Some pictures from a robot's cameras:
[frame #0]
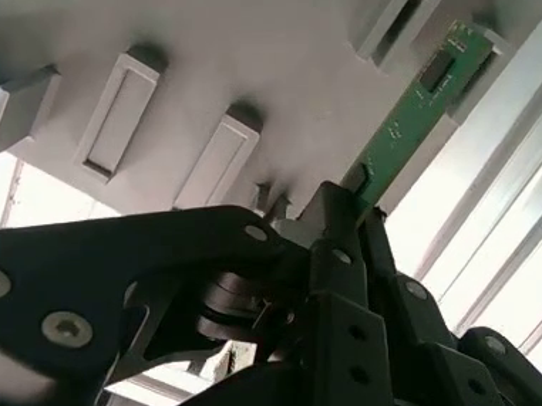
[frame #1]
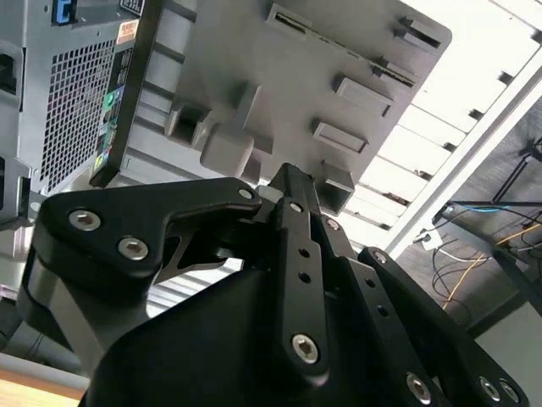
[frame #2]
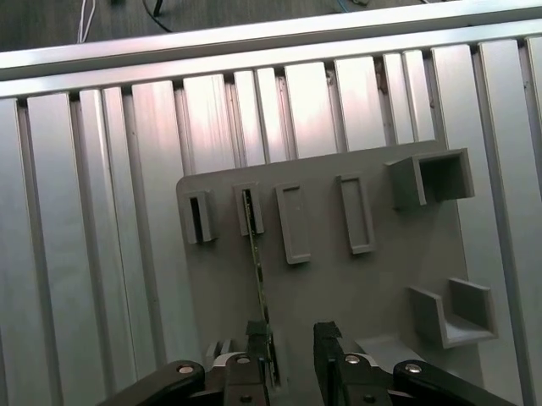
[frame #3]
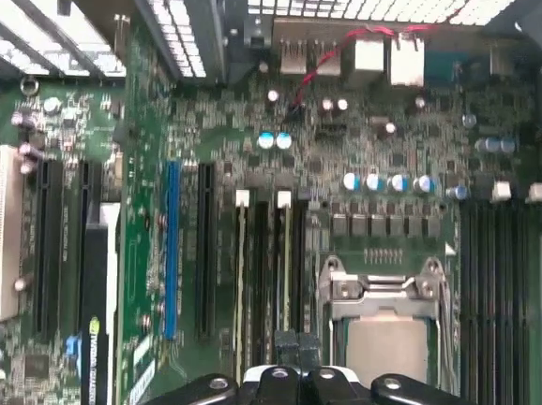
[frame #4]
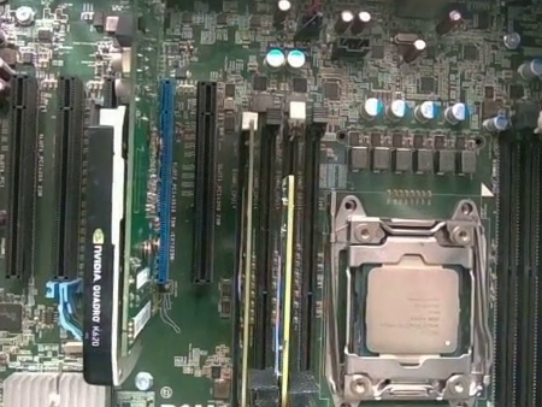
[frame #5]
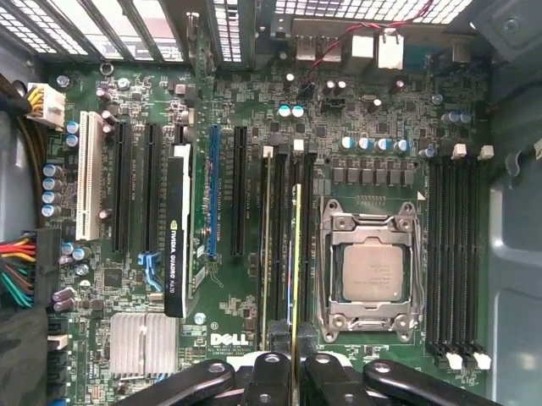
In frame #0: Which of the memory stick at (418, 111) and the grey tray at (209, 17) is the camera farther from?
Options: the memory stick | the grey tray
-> the grey tray
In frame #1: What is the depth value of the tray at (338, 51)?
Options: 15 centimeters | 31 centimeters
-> 31 centimeters
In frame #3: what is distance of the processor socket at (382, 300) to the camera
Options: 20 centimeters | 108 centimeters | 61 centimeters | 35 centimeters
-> 20 centimeters
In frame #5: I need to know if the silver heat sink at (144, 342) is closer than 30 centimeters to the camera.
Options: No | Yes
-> Yes
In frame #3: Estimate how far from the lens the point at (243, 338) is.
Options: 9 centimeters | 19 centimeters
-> 19 centimeters
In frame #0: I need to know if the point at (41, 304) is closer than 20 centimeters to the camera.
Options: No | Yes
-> Yes
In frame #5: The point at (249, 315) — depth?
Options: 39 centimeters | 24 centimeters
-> 24 centimeters
